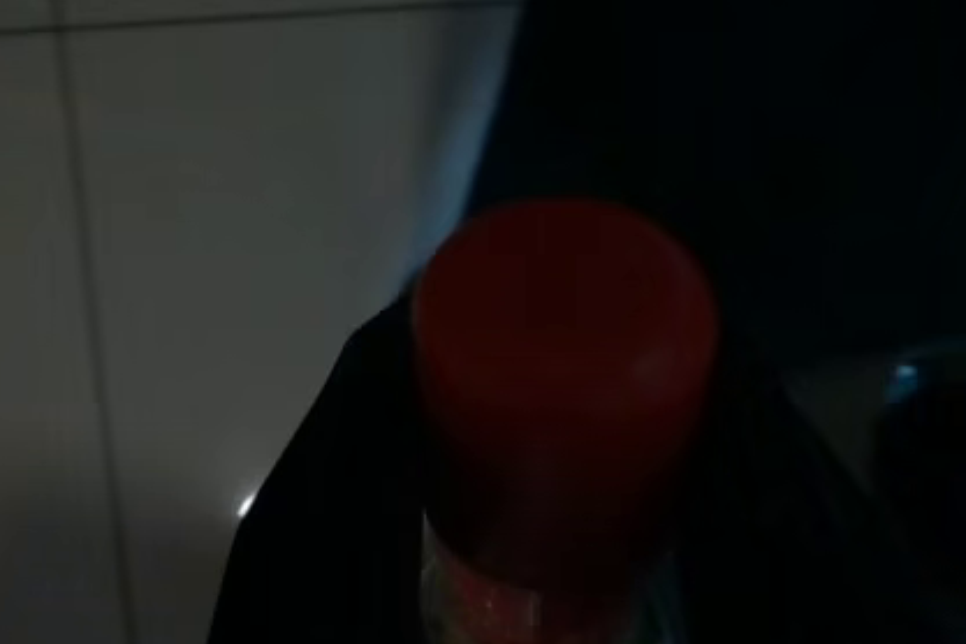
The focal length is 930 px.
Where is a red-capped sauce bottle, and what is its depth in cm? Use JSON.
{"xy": [568, 323], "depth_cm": 7.2}
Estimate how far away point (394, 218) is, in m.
0.64
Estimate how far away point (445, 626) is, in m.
0.10
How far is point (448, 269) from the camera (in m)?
0.08
